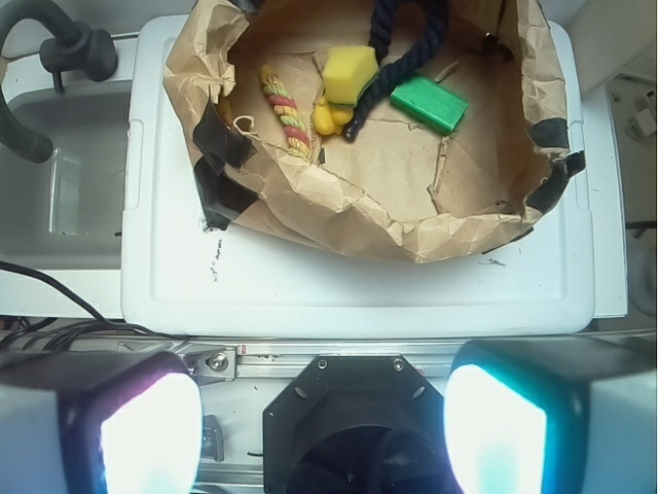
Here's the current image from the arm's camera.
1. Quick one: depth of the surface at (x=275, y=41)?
About 28.6 centimeters
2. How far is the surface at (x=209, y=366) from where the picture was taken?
About 26.7 centimeters
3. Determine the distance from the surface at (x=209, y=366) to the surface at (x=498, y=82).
About 33.0 centimeters
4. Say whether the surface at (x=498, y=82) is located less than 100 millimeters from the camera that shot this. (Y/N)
N
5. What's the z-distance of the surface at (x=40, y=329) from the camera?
About 28.2 centimeters
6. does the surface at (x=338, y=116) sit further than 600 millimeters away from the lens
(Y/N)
N
